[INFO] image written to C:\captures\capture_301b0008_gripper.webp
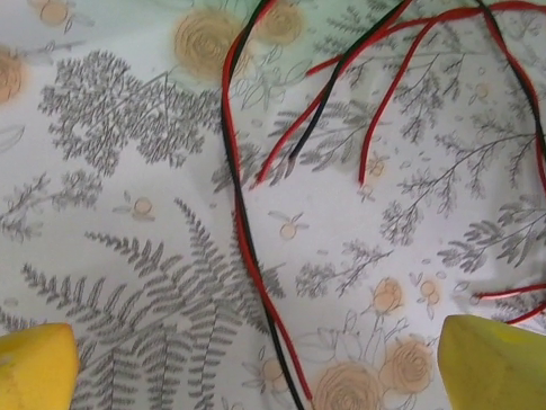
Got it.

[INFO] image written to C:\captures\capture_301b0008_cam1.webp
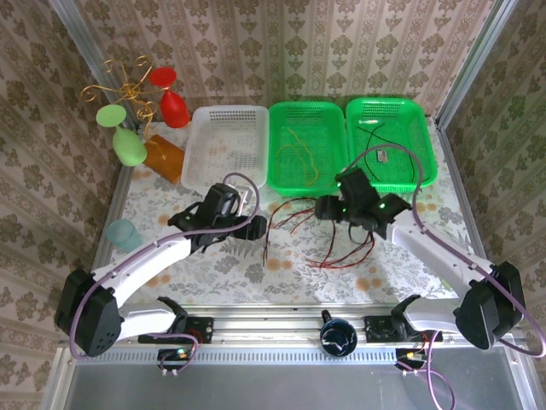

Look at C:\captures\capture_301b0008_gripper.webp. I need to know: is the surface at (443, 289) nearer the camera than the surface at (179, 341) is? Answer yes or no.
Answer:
No
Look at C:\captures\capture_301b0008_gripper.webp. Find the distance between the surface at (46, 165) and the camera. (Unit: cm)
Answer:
Around 19.1 centimeters.
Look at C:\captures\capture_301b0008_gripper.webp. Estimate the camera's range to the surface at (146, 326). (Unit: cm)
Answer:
About 19.8 centimeters.
